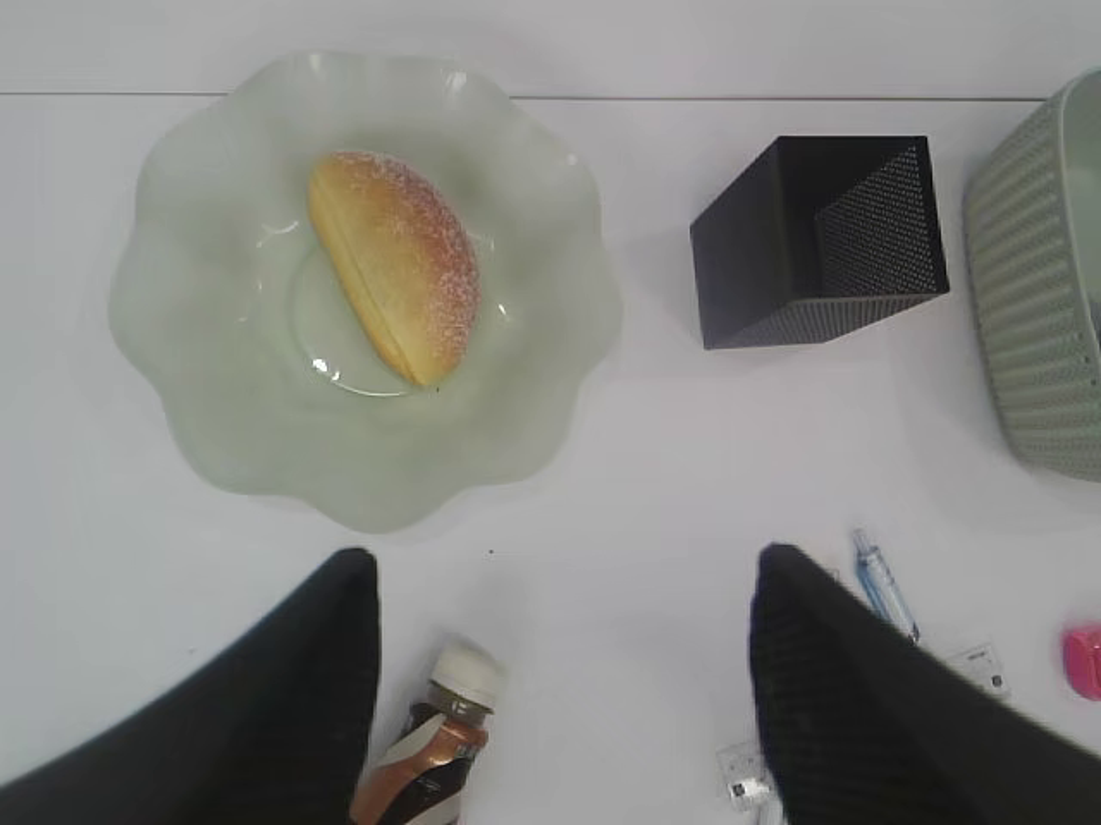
Comparing the plate seen at 226,430 and the bread, the physically smaller object is the bread.
If the plate seen at 226,430 were picked up and set down at the bread, it would have traveled across the image to the right.
The vertical direction in the picture that takes the plate seen at 226,430 to the bread is up.
